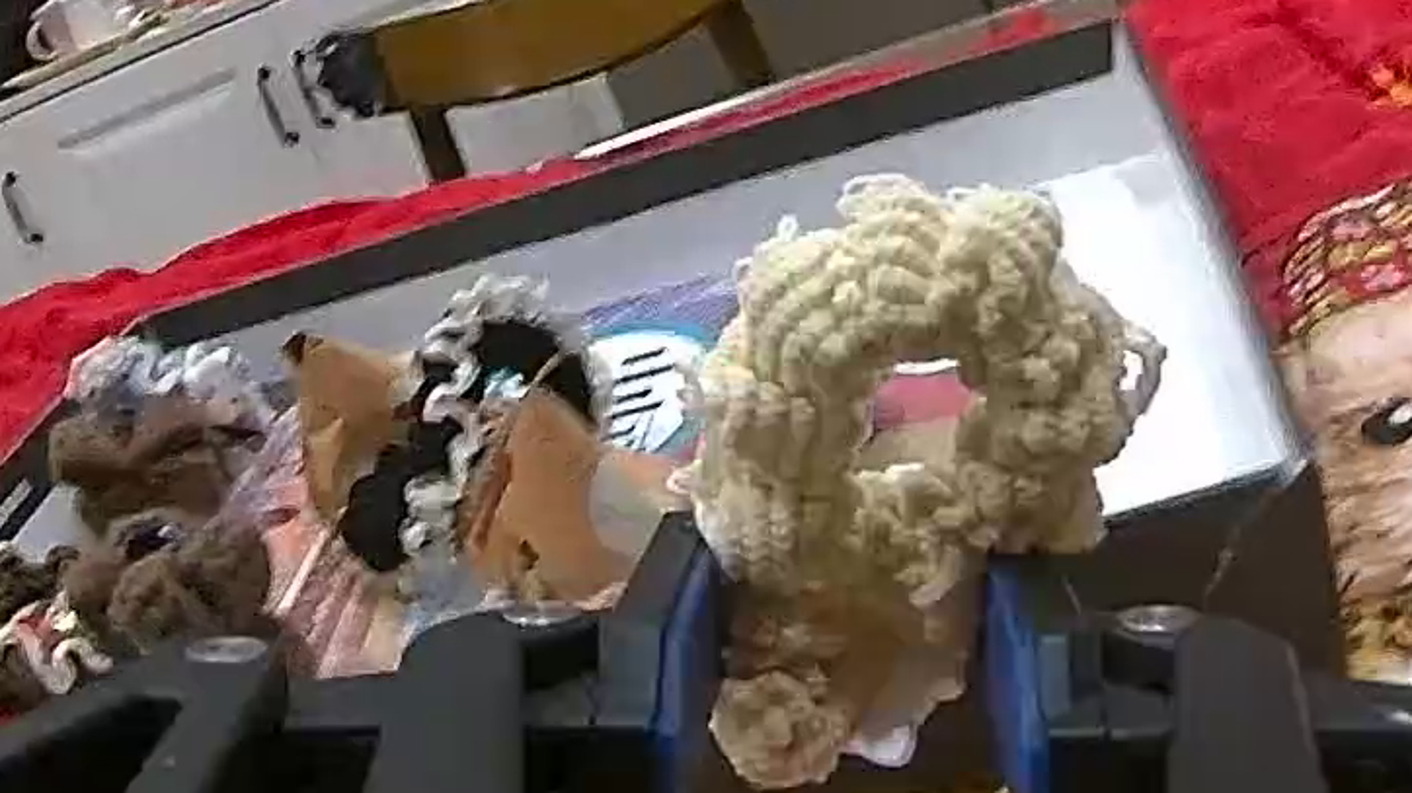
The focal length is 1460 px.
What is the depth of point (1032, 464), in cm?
13.0
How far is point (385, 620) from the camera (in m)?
0.289
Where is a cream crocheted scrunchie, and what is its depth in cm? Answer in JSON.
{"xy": [845, 560], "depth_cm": 13.0}
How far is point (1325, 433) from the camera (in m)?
0.251
